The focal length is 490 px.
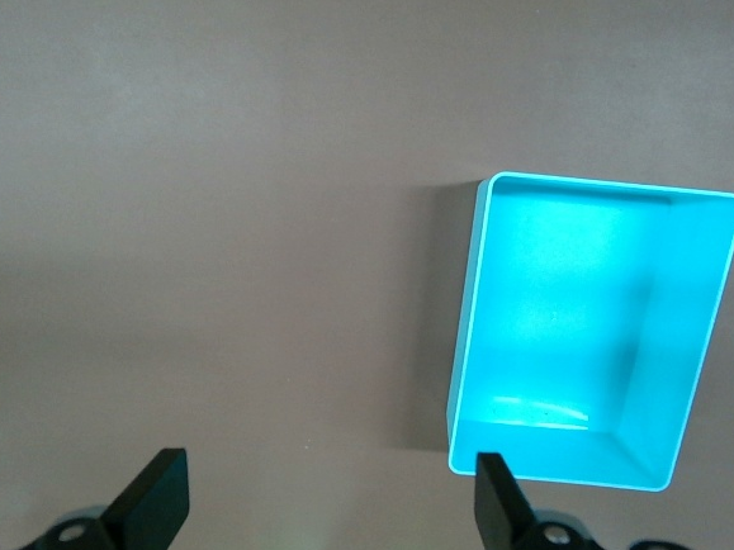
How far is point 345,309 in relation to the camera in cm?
58.9

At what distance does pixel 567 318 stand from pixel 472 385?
0.141 metres

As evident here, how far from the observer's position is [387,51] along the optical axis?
523 millimetres

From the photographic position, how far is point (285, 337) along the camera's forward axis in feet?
1.967

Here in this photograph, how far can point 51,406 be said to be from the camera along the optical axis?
63.0cm

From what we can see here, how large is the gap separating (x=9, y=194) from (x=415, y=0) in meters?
0.507

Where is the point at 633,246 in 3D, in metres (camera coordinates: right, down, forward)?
(0.307, -0.033, 0.562)

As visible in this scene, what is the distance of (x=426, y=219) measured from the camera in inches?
22.14

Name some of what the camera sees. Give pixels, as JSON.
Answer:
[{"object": "turquoise bin", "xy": [474, 321]}]

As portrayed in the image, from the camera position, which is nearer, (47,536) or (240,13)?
(47,536)

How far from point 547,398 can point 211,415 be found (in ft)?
1.400

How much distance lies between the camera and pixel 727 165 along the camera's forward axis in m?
0.538

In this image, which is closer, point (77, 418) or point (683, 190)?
point (683, 190)

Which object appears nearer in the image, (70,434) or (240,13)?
(240,13)

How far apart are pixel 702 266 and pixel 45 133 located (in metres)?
0.725

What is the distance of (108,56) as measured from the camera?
532 mm

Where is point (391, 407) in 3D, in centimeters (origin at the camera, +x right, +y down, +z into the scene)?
(3.1, 16.8, 61.7)

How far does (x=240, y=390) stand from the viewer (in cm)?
61.8
